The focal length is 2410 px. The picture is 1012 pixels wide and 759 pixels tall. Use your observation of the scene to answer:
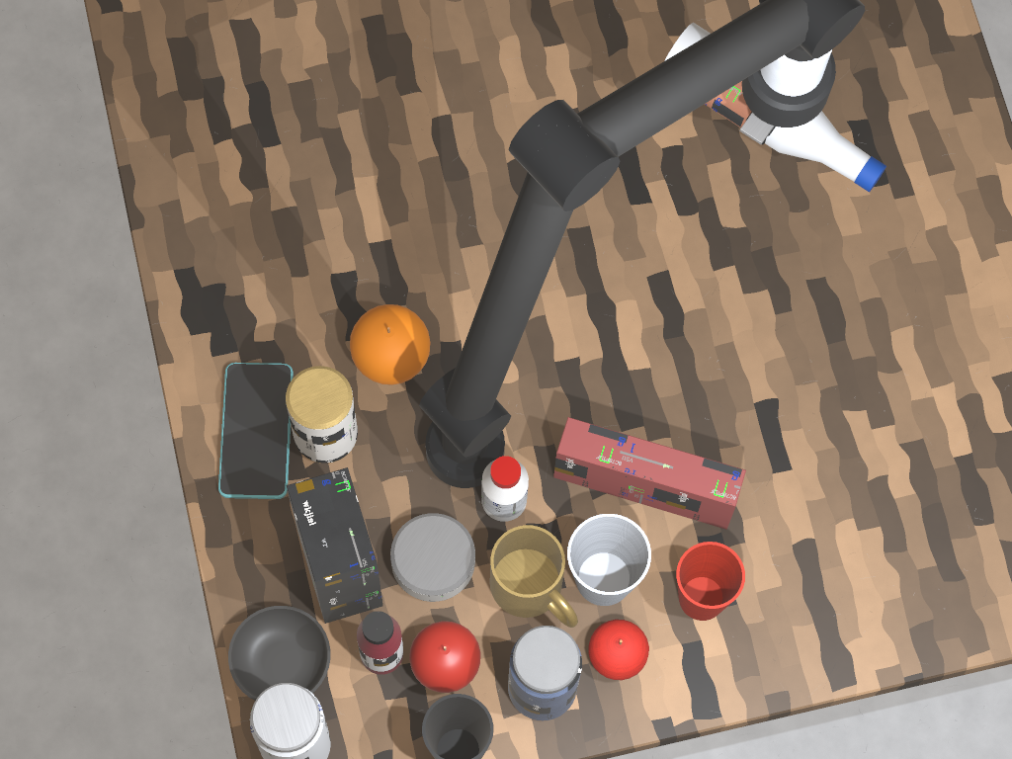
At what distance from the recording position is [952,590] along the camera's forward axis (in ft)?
8.00

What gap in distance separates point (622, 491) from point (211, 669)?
99.2 cm

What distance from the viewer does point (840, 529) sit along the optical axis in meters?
2.46

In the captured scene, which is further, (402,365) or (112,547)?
(112,547)

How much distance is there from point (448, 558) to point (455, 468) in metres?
0.09

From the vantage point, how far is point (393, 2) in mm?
2646

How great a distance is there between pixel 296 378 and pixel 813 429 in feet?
1.78

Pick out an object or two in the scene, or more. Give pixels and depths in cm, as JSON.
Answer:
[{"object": "can", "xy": [322, 414], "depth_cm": 236.2}, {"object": "bottle", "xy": [504, 488], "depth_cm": 237.3}]

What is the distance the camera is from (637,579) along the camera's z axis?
2359 millimetres

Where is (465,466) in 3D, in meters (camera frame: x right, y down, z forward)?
(-0.041, 0.089, 2.438)

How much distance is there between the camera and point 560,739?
7.822 feet

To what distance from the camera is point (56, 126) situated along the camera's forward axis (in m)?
3.50

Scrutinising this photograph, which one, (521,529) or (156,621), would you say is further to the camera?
(156,621)

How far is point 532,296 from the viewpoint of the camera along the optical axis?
2.11m

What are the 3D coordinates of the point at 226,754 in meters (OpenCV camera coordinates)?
(-0.372, 0.500, 3.209)

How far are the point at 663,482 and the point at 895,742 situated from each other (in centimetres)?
100.0

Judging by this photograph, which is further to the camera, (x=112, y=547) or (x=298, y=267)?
(x=112, y=547)

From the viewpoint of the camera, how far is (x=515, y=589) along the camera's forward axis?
2429mm
